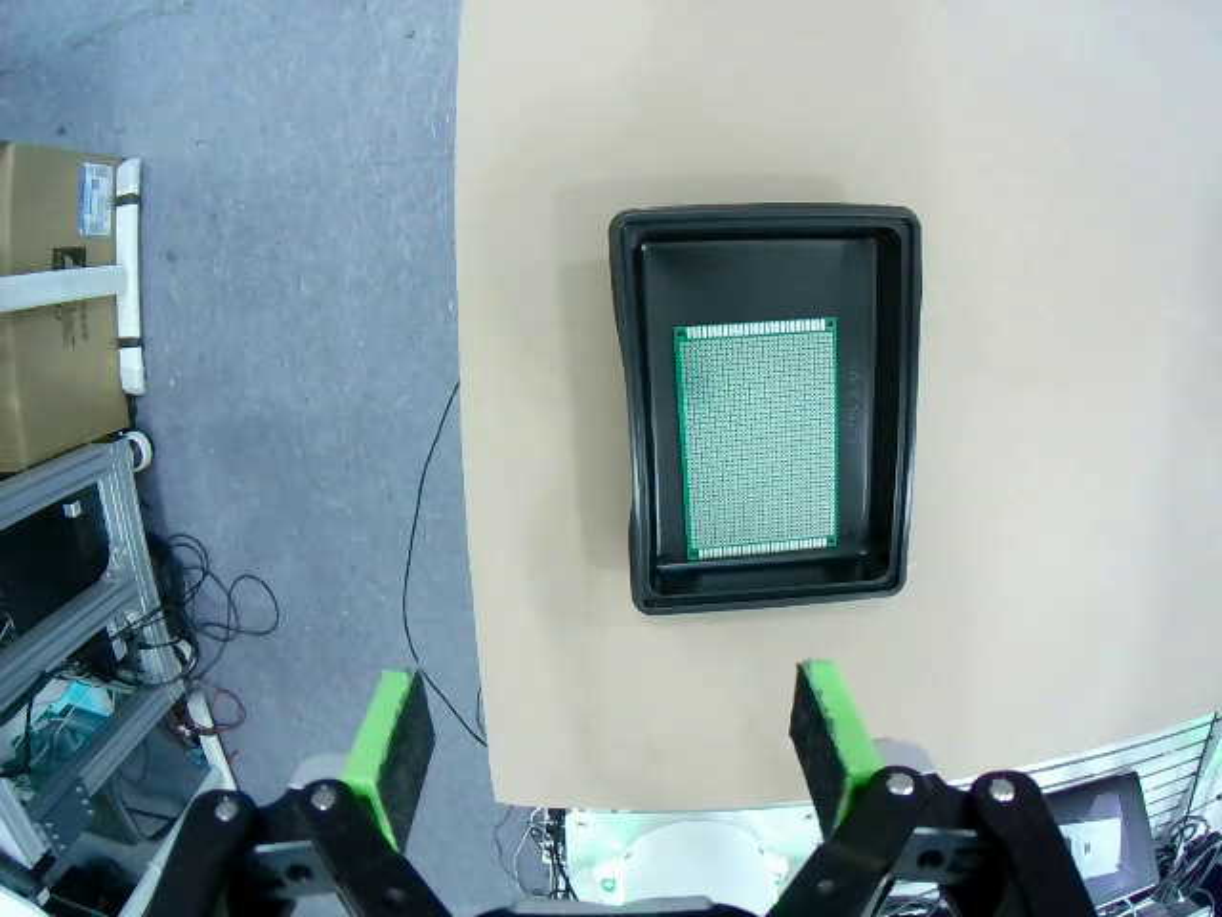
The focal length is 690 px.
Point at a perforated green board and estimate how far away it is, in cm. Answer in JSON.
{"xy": [757, 381], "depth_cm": 32.4}
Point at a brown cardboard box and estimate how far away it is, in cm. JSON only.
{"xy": [62, 392], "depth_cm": 99.8}
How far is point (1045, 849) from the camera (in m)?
0.075
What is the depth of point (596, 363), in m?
0.326
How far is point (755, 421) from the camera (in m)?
0.330
